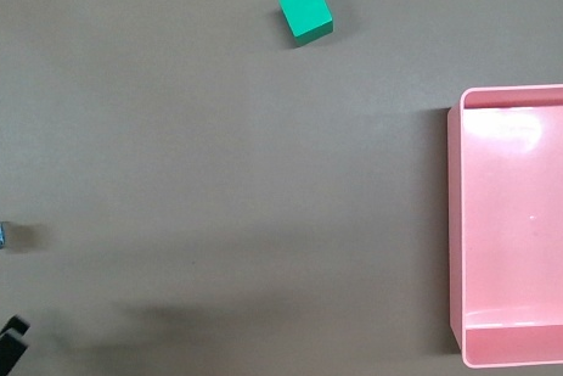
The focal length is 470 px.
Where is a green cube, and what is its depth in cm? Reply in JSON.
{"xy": [305, 11], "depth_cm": 55.1}
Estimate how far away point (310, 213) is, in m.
0.630
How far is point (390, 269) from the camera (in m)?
0.641
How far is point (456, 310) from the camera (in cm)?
59.9
